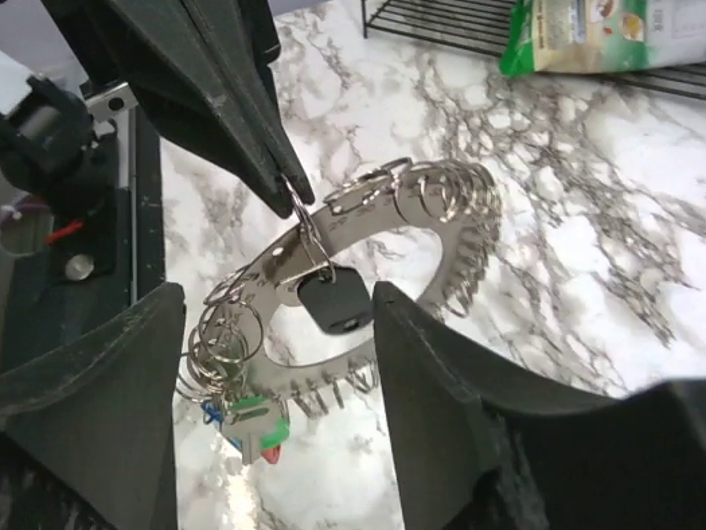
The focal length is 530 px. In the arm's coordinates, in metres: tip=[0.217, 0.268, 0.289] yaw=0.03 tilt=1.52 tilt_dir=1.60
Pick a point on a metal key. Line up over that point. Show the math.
Metal key: at (338, 303)
Where the gripper would land: (354, 488)
Offset right in the image ≈ 0.015 m (measured parallel to the ground, though from here the point appears left of the landing spot)
Offset up in the image ≈ 0.010 m
Image right, in the arm's axes = (cos(yaw), sin(yaw)) = (cos(0.03), sin(0.03)) = (1.000, 0.030)
Image up, in the arm's axes = (-sin(yaw), cos(yaw)) = (-0.030, 1.000)
Move = offset right × image right + offset up × image up = 0.015 × (1.000, 0.030) + 0.010 × (-0.030, 1.000) = (0.015, 0.010) m
Goal = tip + move = (0.217, 0.268) + (0.015, 0.010) = (0.232, 0.278) m
Distance to move = √(0.015² + 0.010²) = 0.018 m
Lined up before the move (within 0.02 m)? 0.018 < 0.02, so yes
